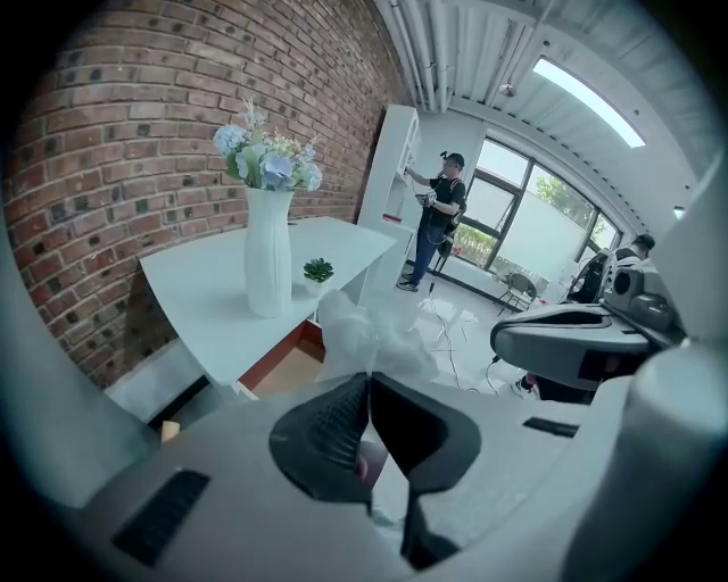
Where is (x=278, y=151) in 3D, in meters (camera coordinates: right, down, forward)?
(-0.114, -0.182, 0.174)

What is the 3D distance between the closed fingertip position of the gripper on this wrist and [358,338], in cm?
2.5

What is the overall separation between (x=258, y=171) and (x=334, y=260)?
463 millimetres

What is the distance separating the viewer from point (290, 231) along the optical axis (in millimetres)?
814

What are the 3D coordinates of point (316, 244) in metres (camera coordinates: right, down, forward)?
(-0.217, -0.204, 0.734)

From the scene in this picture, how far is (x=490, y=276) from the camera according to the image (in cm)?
261.4

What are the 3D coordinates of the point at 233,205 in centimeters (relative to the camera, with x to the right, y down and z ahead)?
(-58.1, -37.9, 60.1)

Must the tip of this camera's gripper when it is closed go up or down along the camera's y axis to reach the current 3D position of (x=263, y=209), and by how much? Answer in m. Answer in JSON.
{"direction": "up", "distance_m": 0.176}

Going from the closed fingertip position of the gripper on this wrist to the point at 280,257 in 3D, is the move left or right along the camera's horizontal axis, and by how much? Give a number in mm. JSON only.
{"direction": "left", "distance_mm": 155}

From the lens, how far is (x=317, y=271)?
1.286 feet

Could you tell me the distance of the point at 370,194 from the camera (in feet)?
5.386

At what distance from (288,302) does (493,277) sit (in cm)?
330.9

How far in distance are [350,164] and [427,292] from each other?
5.929 ft

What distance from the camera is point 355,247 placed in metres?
0.833

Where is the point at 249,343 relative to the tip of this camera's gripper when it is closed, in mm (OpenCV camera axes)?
(-211, 40, 150)

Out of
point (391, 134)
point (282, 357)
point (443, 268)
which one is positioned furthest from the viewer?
point (443, 268)

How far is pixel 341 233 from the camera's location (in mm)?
990

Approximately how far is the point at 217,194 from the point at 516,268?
4078 millimetres

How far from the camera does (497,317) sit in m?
2.225

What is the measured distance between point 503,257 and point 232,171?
3756mm

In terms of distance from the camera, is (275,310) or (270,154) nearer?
(270,154)

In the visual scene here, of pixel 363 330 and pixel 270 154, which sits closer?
pixel 363 330

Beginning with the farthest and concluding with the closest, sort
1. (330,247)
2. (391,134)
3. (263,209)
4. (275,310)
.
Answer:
1. (391,134)
2. (330,247)
3. (275,310)
4. (263,209)

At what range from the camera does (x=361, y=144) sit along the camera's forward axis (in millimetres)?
1271

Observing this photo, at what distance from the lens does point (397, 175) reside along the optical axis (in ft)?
5.426

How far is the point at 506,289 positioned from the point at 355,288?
300.2 cm

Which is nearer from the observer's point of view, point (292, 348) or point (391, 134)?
point (292, 348)
